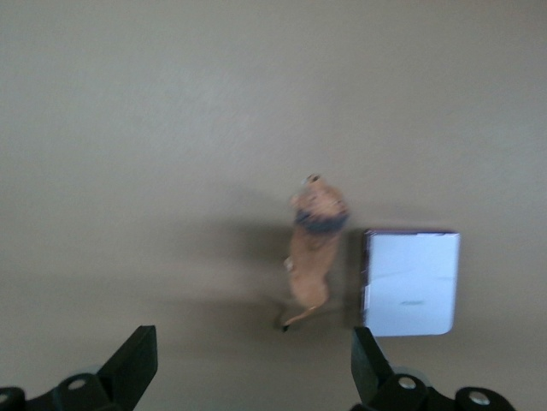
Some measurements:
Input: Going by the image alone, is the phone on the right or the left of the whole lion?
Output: Right
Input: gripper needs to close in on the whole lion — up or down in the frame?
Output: Up
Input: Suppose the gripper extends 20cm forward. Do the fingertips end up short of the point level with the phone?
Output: No
